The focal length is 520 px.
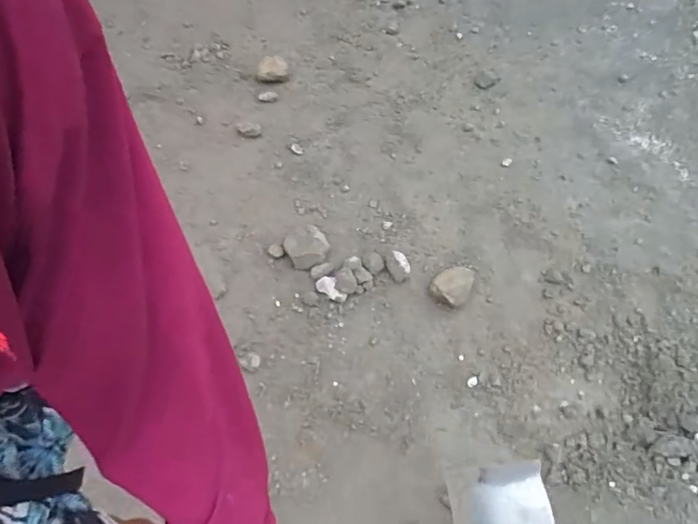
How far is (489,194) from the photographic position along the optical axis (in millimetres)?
1547

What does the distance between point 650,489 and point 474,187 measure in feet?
2.92

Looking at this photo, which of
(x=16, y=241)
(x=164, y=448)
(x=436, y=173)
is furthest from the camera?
(x=436, y=173)

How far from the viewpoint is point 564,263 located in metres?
1.42

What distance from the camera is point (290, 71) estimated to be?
183.3 cm

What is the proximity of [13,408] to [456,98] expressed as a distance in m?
1.61

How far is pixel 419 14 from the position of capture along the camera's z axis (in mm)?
2013

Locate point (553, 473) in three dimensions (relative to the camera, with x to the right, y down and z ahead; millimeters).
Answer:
(456, 470, 1147)

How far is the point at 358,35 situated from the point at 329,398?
1386 millimetres

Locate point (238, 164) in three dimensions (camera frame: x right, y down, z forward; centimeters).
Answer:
(-33.9, -30.0, 159.1)

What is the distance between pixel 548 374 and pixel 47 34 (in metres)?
1.32

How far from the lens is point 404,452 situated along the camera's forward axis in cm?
116.5

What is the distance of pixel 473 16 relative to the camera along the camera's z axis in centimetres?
197.9

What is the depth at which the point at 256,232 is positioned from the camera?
1.43 metres

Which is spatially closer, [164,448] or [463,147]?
[164,448]

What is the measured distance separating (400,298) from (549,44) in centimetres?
121.4

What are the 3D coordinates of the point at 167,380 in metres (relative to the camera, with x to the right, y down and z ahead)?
(-0.116, 0.076, 0.332)

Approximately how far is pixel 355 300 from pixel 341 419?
30.5 cm

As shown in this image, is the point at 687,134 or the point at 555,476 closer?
the point at 555,476

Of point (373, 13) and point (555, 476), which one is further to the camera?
point (373, 13)

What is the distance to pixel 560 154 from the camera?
163.0 cm

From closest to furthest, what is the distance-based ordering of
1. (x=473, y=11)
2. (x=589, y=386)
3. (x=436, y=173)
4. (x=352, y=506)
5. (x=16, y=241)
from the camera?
1. (x=16, y=241)
2. (x=352, y=506)
3. (x=589, y=386)
4. (x=436, y=173)
5. (x=473, y=11)

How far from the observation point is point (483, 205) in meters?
1.53
